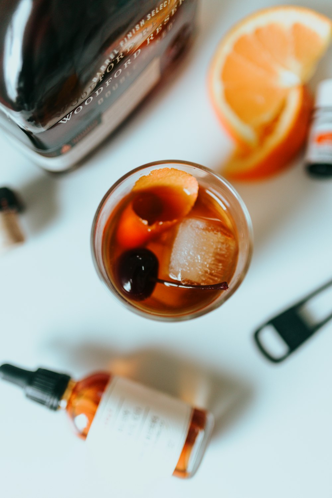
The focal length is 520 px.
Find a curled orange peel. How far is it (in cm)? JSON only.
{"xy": [158, 205], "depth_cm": 28.9}
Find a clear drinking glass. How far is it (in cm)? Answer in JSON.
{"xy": [218, 197], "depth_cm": 29.3}
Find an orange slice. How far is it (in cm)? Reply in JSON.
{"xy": [274, 141], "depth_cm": 30.4}
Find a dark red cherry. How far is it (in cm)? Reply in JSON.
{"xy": [147, 275], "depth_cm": 28.1}
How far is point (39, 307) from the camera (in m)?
0.326
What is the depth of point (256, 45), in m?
0.310
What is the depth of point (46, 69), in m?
0.234
